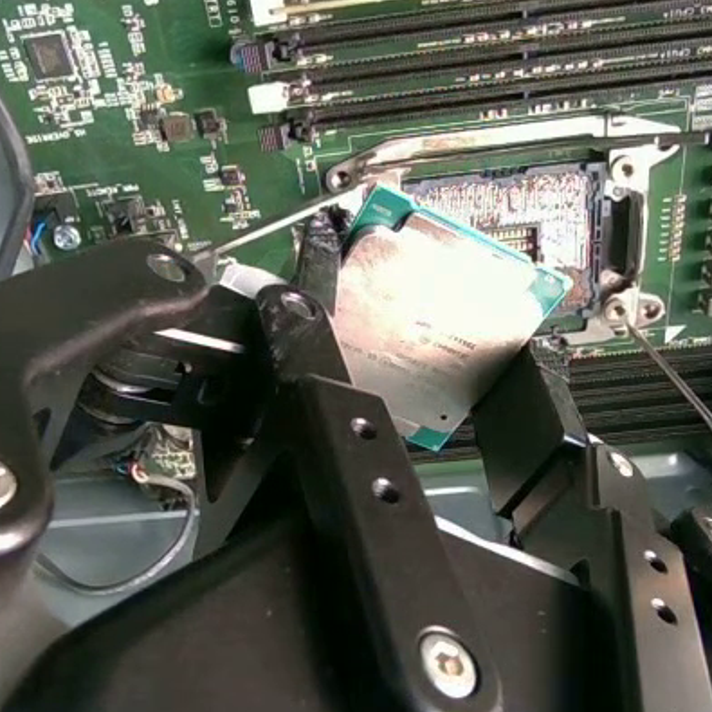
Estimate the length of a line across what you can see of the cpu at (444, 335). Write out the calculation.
Physical size ~ 3.8 cm
Edges: (337, 281), (504, 366)
Size in the image = sqrt((504 - 337)**2 + (366 - 281)**2) = 187 px
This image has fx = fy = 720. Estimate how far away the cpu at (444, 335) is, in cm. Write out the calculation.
Distance from the camera = focal length * physical size / size in the image = 720 * 3.8 / 187 = 14.6 cm
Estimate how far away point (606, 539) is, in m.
0.099
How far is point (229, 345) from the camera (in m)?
0.114
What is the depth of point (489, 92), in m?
0.196
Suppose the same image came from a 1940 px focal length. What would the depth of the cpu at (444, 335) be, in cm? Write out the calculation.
Distance from the camera = focal length * physical size / size in the image = 1940 * 3.8 / 187 = 39.4 cm
